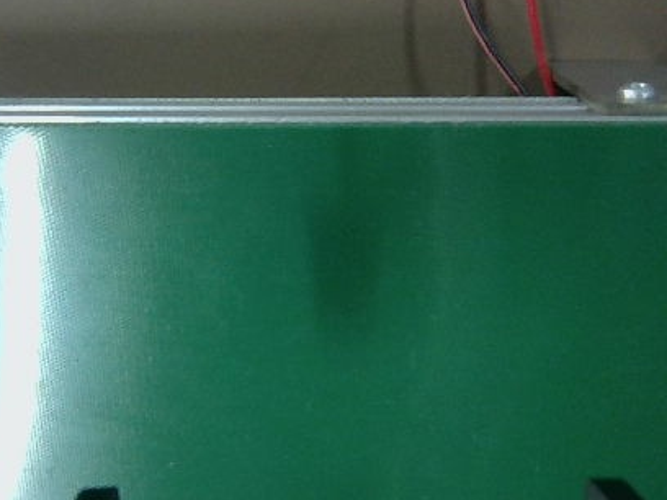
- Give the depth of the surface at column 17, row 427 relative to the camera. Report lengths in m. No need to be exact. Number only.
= 0.20
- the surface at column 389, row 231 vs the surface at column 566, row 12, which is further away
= surface at column 566, row 12
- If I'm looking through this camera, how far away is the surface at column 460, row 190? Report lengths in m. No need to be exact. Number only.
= 0.17
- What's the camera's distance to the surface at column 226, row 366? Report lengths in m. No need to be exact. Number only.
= 0.19
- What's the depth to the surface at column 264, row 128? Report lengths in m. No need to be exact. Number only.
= 0.17
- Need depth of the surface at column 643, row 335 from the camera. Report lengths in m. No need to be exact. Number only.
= 0.19
